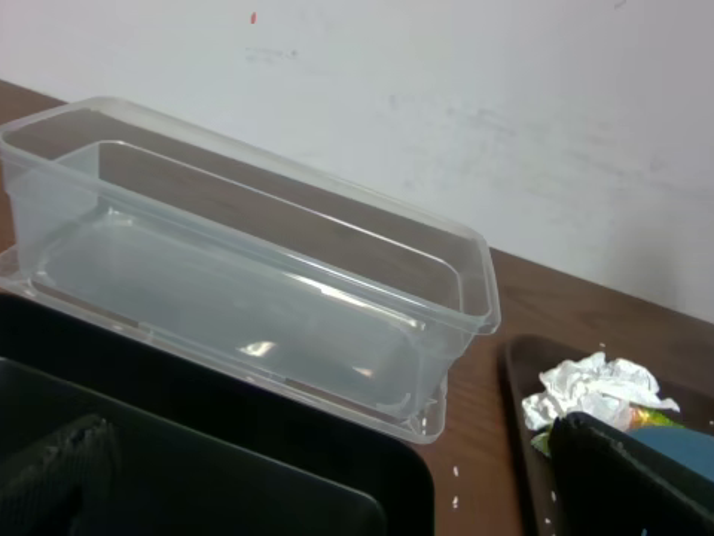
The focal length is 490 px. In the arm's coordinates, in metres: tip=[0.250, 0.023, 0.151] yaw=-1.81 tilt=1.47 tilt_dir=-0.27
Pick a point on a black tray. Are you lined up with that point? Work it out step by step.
Black tray: at (247, 463)
Where the gripper would land if it went straight down: below the image
Offset right in the image ~ 0.003 m
Offset up in the image ~ 0.109 m
Image right, in the arm's axes = (cos(yaw), sin(yaw)) = (cos(-1.81), sin(-1.81)) = (-0.237, -0.972)
Image up, in the arm's axes = (-sin(yaw), cos(yaw)) = (0.972, -0.237)
Move = offset right * image right + offset up * image up = 0.003 * (-0.237, -0.972) + 0.109 * (0.972, -0.237) = (0.105, -0.029) m
Target = tip + move = (0.250, 0.023) + (0.105, -0.029) = (0.355, -0.006) m
Length of the move = sqrt(0.105**2 + (-0.029)**2) = 0.109 m
Lined up (within 0.02 m)? 0.109 >= 0.02, so no
